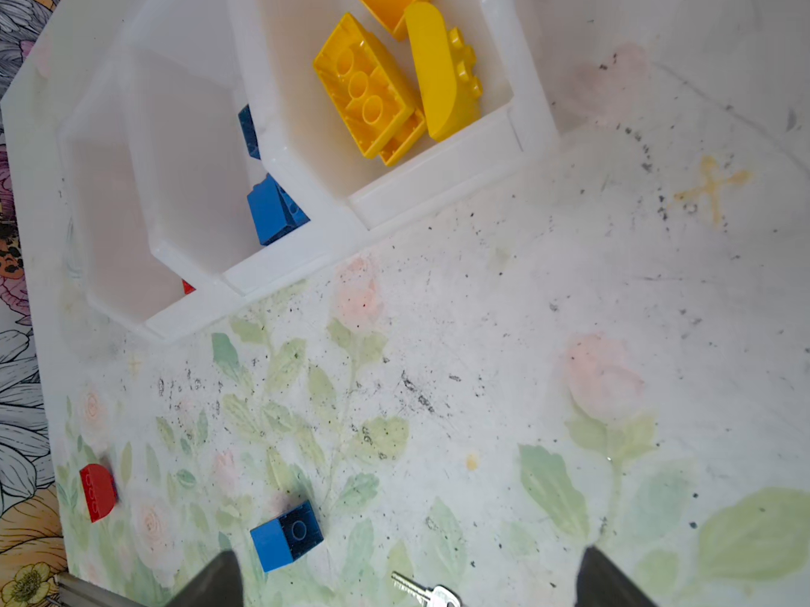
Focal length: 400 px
Which answer, right or left, is the true side of the gripper where the small blue two-stud plastic brick seen at [284, 536] sits in the camera view?
left
If the gripper's shell got scuffed by the small blue two-stud plastic brick seen at [284, 536], which side, right or left in the camera's view, would the scuff least likely be on?
right
If objects in the photo were listed from top to bottom, which of the small blue two-stud plastic brick seen at [284, 536] or the blue lego brick seen at [269, 216] would come later?
the small blue two-stud plastic brick
